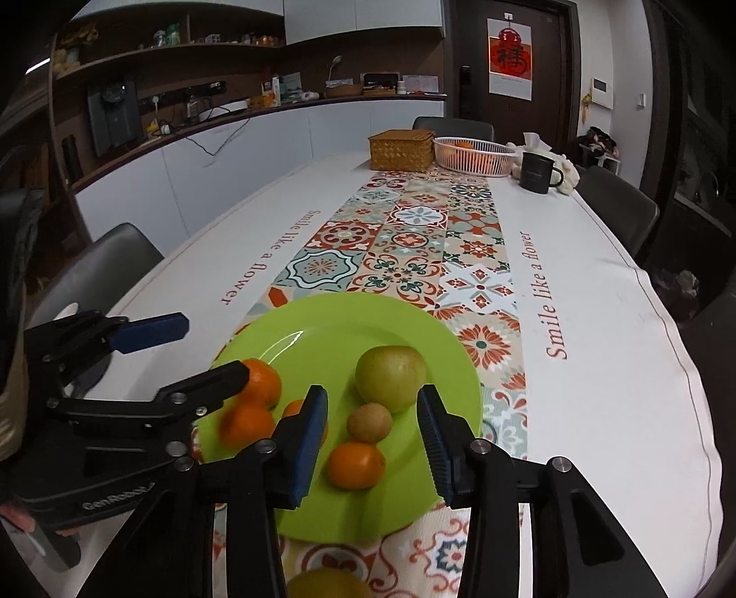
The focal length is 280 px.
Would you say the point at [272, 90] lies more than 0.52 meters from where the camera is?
yes
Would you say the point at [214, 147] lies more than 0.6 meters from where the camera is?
yes
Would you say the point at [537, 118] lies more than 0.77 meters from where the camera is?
yes
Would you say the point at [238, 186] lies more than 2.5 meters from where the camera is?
no
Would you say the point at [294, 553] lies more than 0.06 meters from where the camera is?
yes
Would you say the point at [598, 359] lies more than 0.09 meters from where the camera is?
yes
